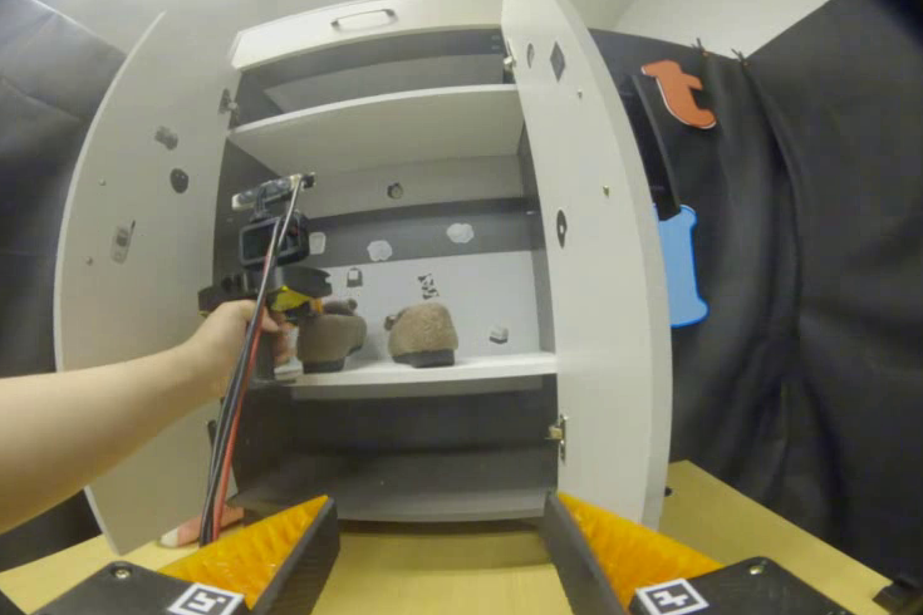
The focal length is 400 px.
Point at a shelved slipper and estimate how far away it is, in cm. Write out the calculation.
Pixel: (423, 340)
Edges: (388, 342), (455, 330)
Span in the image = √((455 − 388)² + (342 − 330)²) = 68 px
True span ≈ 9.0 cm
Distance = focal length × true span / span in the image = 400 × 9.0 / 68 = 52.9 cm
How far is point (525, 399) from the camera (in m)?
0.72
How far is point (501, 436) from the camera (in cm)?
72.0
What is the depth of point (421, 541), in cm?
52.5
